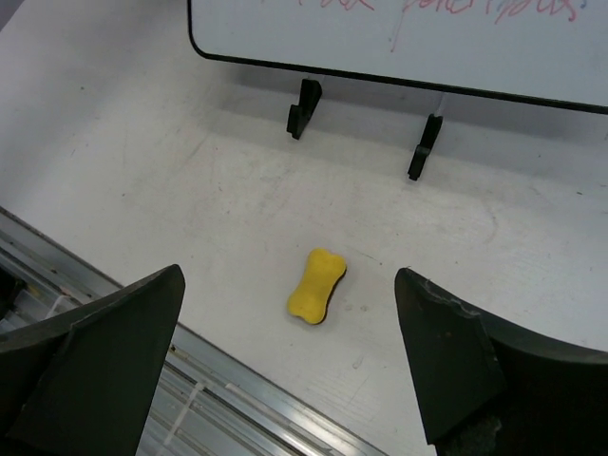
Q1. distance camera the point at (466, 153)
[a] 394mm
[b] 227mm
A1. a

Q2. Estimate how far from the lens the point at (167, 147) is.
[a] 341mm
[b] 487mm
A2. b

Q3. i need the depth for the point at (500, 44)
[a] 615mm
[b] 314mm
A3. b

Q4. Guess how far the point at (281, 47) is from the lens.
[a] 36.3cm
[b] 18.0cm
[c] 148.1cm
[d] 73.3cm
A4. a

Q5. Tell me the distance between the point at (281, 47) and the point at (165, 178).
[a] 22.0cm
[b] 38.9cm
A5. a

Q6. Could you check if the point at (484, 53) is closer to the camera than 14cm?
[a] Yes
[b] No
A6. b

